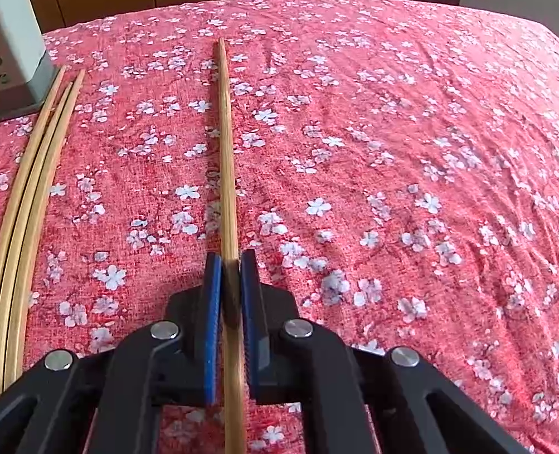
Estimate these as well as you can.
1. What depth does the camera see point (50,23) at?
89.3 centimetres
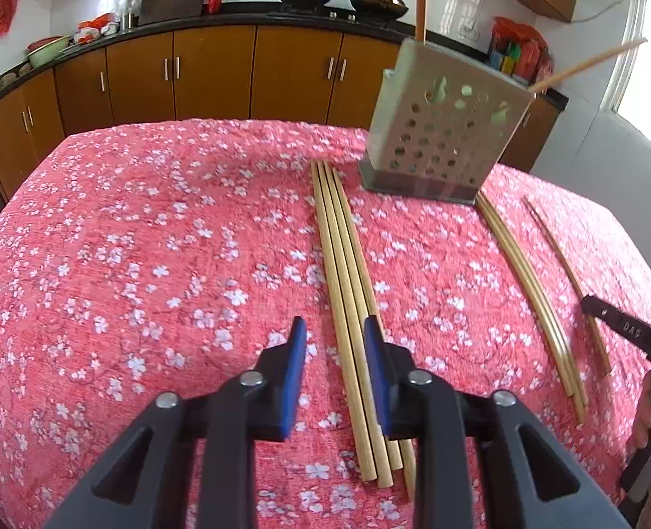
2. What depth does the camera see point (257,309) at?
15.3 centimetres
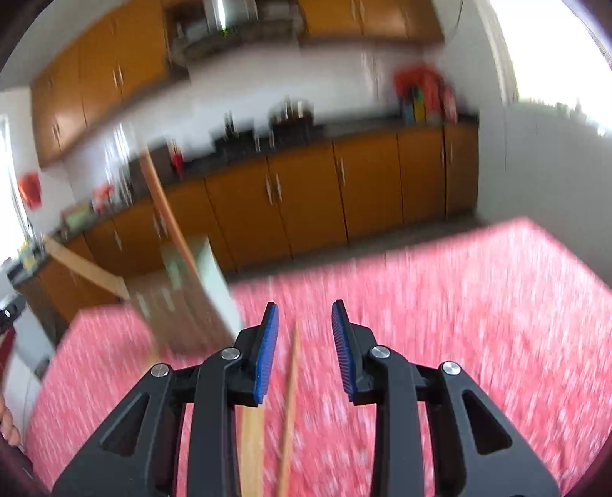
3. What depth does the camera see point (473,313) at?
25.4 centimetres
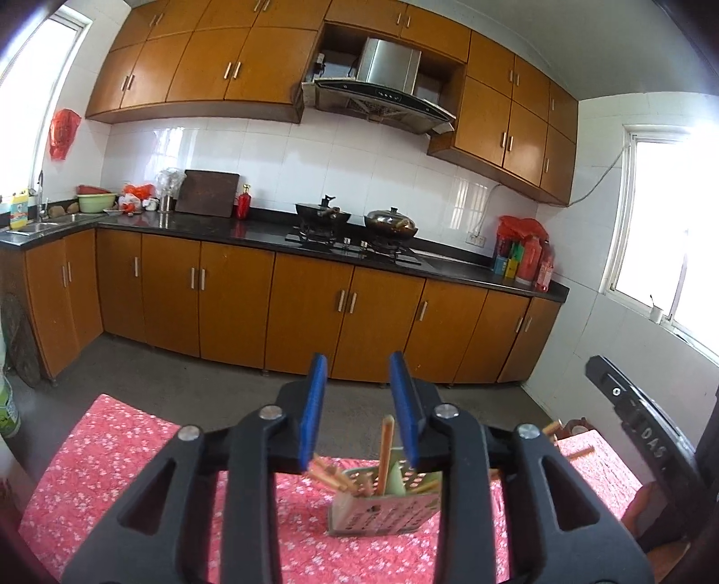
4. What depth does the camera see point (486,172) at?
159.5 centimetres
